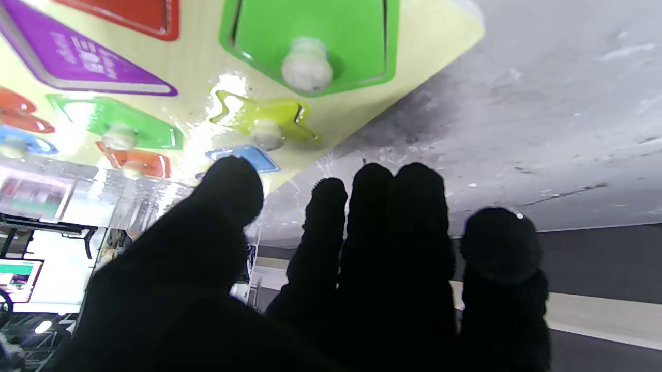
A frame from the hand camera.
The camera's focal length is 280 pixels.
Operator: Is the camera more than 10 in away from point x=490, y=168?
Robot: Nope.
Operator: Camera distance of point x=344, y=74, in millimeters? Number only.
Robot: 89
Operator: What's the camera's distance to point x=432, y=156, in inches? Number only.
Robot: 6.2
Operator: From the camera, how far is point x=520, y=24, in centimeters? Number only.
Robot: 7.2
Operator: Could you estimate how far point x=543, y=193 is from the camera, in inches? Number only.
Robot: 8.0
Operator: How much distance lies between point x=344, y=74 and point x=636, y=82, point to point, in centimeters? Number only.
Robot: 9.4
